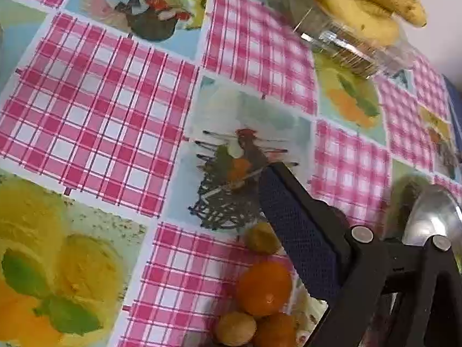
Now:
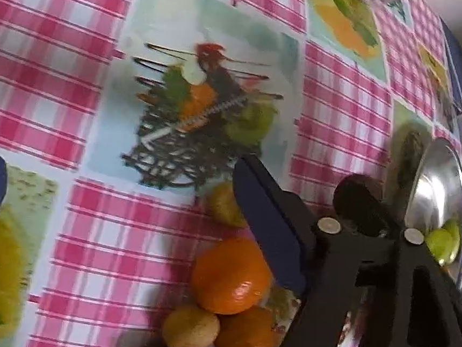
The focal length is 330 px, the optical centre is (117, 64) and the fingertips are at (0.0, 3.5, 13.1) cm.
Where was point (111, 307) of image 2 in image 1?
[180, 314]
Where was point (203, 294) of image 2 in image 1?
[245, 299]
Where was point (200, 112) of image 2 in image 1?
[240, 177]
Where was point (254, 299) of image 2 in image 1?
[282, 307]
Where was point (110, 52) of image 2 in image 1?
[179, 137]
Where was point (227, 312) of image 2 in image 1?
[262, 314]
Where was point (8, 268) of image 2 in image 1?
[108, 285]
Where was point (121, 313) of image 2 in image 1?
[186, 318]
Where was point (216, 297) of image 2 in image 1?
[254, 300]
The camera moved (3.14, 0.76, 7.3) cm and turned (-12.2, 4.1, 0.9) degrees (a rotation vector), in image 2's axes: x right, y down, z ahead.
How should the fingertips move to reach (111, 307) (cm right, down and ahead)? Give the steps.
Match in image 1: (180, 314)
Lens distortion: too large to triangulate
Depth: about 12.3 cm
Right of the camera: about -0.3 cm
Down from the camera: about 11.2 cm
From the fingertips = (right, down, depth) - fingertips = (-0.3, 11.2, 12.3) - (0.0, 3.5, 13.1) = (-0.3, 7.7, -0.8) cm
Between the fingers? no
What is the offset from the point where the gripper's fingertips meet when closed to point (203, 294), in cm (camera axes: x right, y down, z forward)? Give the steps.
Match in image 1: (245, 299)
Lens distortion: too large to triangulate
Depth: about 11.6 cm
Right of the camera: about 3.8 cm
Down from the camera: about 10.1 cm
From the fingertips = (right, down, depth) - fingertips = (3.8, 10.1, 11.6) - (0.0, 3.5, 13.1) = (3.8, 6.6, -1.5) cm
Between the fingers? no
